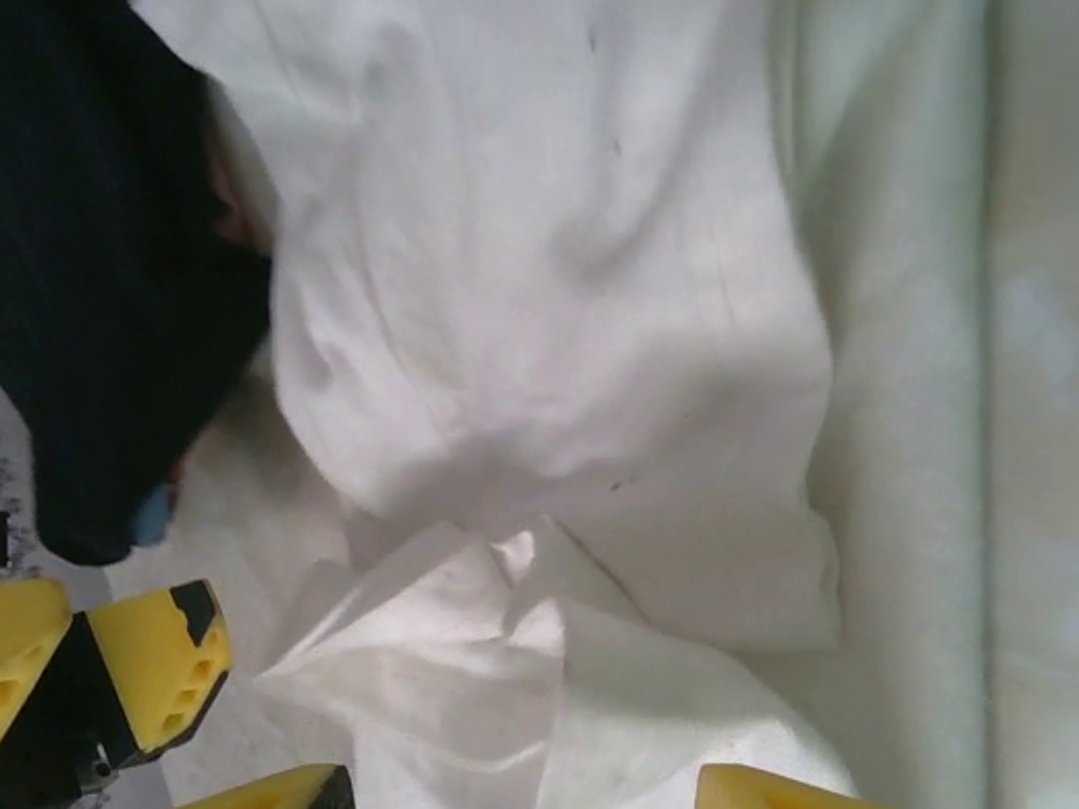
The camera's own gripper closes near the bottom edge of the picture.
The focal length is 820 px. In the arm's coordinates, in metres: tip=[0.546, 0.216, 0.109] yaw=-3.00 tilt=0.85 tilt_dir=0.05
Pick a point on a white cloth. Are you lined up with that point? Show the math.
White cloth: at (562, 741)
Where the gripper would land if it went straight down: (911, 552)
Gap right in the picture ≈ -0.038 m
Gap up in the picture ≈ -0.037 m
Picture right, in the arm's axes = (cos(yaw), sin(yaw)) = (cos(-3.00), sin(-3.00)) = (-0.990, -0.141)
Picture up, in the arm's axes = (-sin(yaw), cos(yaw)) = (0.141, -0.990)
Move = gap right · picture right + gap up · picture up = -0.038 · (-0.990, -0.141) + (-0.037) · (0.141, -0.990) = (0.032, 0.042) m
New position = tip + move = (0.546, 0.216) + (0.032, 0.042) = (0.578, 0.258) m
Distance to move = √(0.032² + 0.042²) = 0.053 m
Lined up (within 0.02 m)? 0.053 ≥ 0.02, so no
